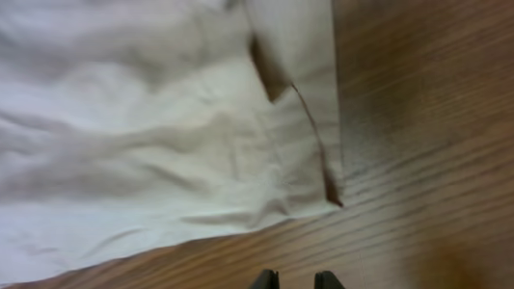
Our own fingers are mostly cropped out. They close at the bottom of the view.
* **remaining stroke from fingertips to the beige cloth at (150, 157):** 13cm
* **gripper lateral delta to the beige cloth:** 10cm left
